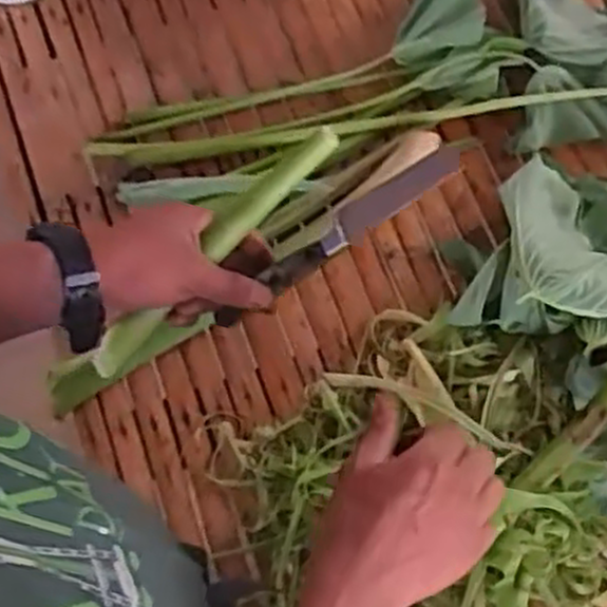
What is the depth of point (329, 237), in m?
0.59
